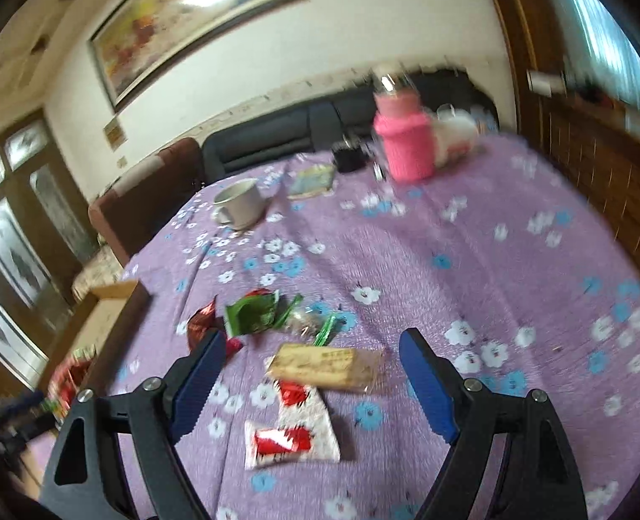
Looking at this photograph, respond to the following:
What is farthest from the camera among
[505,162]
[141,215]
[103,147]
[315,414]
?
[103,147]

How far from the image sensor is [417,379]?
0.284 ft

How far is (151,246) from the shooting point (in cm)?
51.5

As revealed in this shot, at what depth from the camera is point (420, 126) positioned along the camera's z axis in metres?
0.311

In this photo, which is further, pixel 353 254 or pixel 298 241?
pixel 298 241

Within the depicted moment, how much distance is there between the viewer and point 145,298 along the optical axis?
349 mm

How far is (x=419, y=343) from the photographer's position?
0.310 feet

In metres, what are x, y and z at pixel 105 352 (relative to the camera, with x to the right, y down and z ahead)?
(-0.292, 0.126, 0.245)

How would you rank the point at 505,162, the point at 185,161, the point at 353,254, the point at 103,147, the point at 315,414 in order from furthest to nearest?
the point at 103,147, the point at 185,161, the point at 505,162, the point at 353,254, the point at 315,414

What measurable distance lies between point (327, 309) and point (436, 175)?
285mm

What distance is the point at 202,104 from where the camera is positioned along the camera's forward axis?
58.59 inches

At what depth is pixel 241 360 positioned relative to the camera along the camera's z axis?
8.86 inches

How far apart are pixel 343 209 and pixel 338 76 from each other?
4.503ft

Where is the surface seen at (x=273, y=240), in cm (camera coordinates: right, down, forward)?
(-6.4, -2.7, 35.4)

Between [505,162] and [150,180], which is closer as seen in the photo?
[505,162]

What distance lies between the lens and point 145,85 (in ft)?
4.455

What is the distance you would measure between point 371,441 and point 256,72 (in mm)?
1830

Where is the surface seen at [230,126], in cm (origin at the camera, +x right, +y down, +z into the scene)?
(-58.3, -88.5, 148.0)

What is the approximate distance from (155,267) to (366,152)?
47.4 cm

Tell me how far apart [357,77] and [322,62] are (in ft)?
0.764

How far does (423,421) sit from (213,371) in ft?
0.453

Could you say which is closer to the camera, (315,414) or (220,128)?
(315,414)

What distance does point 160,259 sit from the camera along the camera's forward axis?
44.5cm
